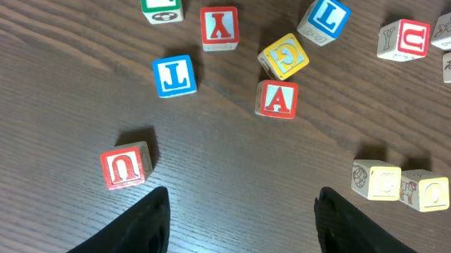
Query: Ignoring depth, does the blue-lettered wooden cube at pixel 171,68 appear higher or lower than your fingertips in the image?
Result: higher
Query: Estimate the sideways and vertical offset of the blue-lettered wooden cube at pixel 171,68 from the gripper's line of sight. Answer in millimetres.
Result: left by 55, up by 5
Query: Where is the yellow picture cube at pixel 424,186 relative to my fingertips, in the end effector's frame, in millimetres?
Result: right by 167, down by 98, forward by 115
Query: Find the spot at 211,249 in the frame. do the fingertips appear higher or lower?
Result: higher
